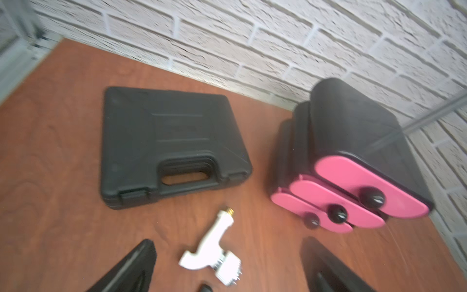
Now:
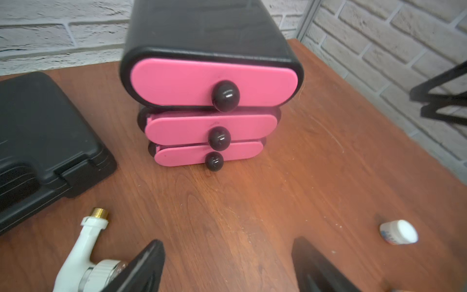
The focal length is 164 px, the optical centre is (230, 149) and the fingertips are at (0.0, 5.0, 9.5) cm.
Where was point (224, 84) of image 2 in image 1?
[377, 192]
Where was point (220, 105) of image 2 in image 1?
[365, 201]
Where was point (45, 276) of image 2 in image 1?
[188, 235]
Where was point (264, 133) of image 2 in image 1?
[366, 225]
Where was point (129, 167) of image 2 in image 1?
[247, 186]
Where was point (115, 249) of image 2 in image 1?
[229, 246]
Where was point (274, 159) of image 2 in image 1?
[346, 242]
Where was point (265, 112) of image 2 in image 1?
[379, 215]
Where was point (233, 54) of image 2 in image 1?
[394, 178]
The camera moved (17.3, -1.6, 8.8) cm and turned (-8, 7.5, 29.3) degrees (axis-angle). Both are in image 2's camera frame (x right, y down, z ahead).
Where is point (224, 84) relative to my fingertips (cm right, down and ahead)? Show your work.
In image 1: (377, 192)
Lens distortion: small
With the camera's turn undone = (377, 192) rotated by (8, -7.5, -29.3) degrees = (340, 102)
Disparity in x = 340 - 224 = 116 px
Pixels from centre = 340 - 230 = 110 px
Depth = (focal length · move right - pixels from centre · move ahead) / disparity = (164 · 17.3 - 110 · 8.8) / 116 = (2837.2 - 968) / 116 = 1869.2 / 116 = 16.1 cm
Right of the camera ≈ -0.6 cm
Down from the camera ≈ -5.9 cm
From the fingertips = (right, down, depth) - fingertips = (-0.6, -5.9, 16.1) - (0.0, 5.0, 9.5) = (-0.6, -10.9, 6.6) cm
Between the fingers? no
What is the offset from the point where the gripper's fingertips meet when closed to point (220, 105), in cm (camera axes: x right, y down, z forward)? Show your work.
In image 1: (365, 201)
Lens distortion: small
With the camera's turn undone = (365, 201) rotated by (8, -7.5, -29.3) degrees = (334, 114)
Disparity in x = 334 - 220 = 114 px
Pixels from centre = 334 - 230 = 104 px
Depth = (focal length · move right - pixels from centre · move ahead) / disparity = (164 · 17.3 - 104 · 8.8) / 114 = (2837.2 - 915.2) / 114 = 1922 / 114 = 16.9 cm
Right of the camera ≈ -1.0 cm
Down from the camera ≈ -4.2 cm
From the fingertips = (right, down, depth) - fingertips = (-1.0, -4.2, 16.9) - (0.0, 5.0, 9.5) = (-1.0, -9.2, 7.4) cm
Between the fingers? no
